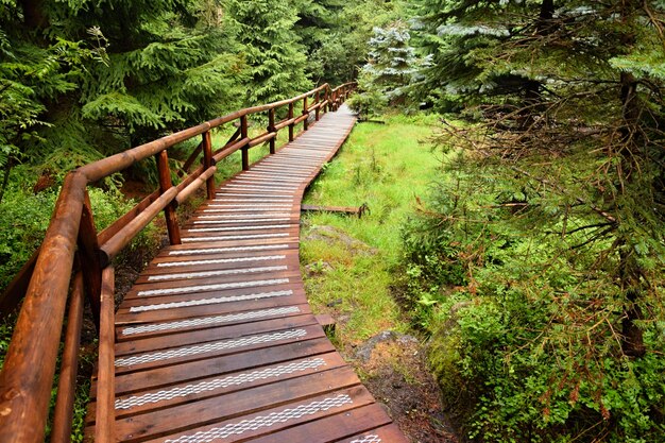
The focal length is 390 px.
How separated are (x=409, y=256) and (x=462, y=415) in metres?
2.48

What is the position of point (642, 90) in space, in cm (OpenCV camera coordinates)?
(226, -95, 286)

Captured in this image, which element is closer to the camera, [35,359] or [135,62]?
[35,359]

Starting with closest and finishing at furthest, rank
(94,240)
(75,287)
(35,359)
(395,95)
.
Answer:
(35,359)
(75,287)
(94,240)
(395,95)

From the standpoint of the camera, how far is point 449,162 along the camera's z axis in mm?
4277

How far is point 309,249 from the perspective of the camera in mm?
5832

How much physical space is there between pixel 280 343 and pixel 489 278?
1.91m

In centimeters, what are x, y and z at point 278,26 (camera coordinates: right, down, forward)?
(-237, -863, 1728)

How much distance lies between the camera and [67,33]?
5.93m

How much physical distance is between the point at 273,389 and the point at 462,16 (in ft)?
16.5

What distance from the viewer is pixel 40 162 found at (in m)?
5.59

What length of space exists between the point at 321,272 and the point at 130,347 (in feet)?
8.94

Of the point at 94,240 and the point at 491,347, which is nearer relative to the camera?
the point at 94,240

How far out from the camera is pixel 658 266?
266cm

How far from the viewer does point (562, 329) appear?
2.56m

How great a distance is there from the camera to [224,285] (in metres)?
4.09

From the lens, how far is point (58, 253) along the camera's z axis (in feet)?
5.24

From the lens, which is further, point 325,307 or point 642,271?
point 325,307

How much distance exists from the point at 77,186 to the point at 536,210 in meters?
3.10

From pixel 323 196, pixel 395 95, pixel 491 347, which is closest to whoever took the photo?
pixel 491 347

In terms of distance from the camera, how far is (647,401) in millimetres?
2713

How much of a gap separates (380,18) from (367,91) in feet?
39.0

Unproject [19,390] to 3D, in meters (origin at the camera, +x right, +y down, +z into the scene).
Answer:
(-0.78, 0.42, 0.98)
